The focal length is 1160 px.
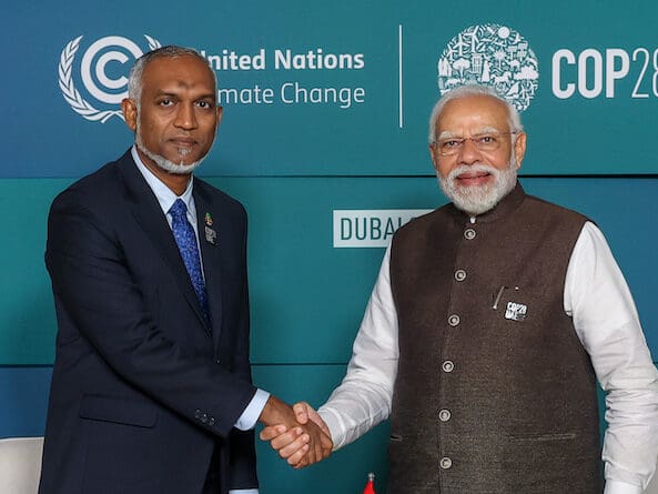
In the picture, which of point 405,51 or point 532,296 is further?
point 405,51

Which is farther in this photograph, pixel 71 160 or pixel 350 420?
pixel 71 160

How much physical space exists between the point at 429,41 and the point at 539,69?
0.33 meters

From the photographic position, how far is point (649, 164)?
341cm

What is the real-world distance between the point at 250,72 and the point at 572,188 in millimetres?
1022

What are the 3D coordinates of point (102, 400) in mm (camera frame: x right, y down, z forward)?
(-446, 302, 2290)

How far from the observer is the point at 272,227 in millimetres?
3516

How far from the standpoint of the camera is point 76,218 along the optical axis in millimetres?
2307

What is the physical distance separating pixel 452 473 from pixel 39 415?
1.73m

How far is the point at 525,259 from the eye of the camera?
7.68 feet

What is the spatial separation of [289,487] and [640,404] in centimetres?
162

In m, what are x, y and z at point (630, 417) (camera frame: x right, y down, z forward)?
(0.59, 0.33, 2.24)

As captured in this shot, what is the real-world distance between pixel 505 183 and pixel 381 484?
1469 mm

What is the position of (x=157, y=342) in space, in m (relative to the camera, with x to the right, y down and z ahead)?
(-0.34, 0.19, 2.26)

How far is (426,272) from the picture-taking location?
2.45 meters

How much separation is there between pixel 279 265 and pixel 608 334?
1450mm

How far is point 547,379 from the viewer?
228cm

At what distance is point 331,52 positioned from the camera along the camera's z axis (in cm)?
345

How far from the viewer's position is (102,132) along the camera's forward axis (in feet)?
11.5

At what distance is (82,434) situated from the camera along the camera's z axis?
7.47 feet

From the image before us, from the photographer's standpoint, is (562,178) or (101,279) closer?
(101,279)
